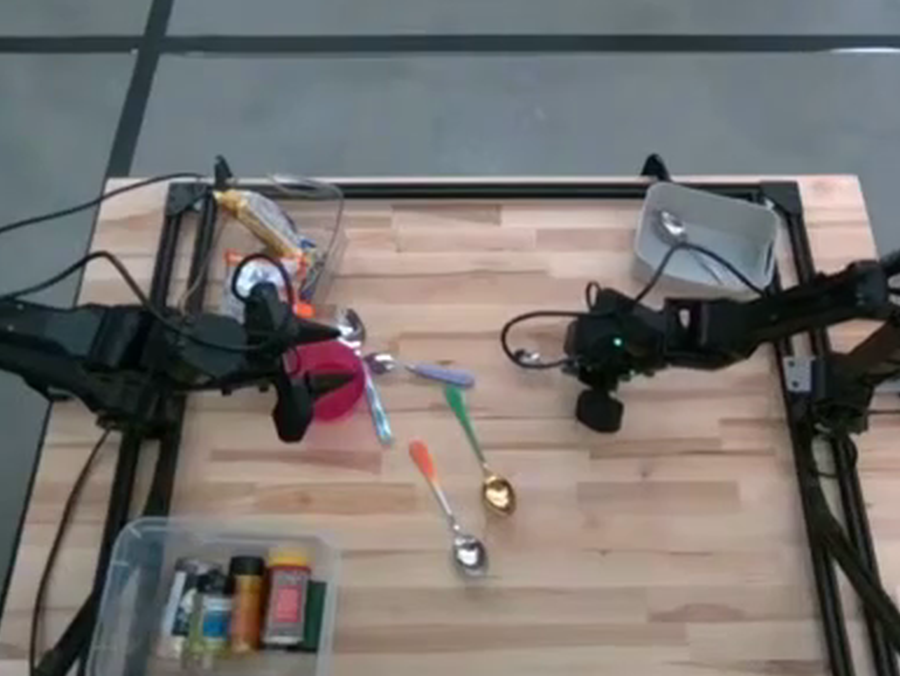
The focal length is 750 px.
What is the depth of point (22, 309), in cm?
72.6
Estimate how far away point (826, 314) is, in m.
0.731
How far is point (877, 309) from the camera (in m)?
0.695
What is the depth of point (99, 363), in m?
0.714
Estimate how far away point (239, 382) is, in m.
0.788
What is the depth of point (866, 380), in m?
0.849
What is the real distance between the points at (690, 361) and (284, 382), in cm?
45.3
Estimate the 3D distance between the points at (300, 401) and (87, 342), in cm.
21.1
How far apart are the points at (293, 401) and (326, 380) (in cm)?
6.0
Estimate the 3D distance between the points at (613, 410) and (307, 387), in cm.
39.7
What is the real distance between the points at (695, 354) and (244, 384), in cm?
49.7
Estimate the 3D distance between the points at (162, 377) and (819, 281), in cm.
66.8
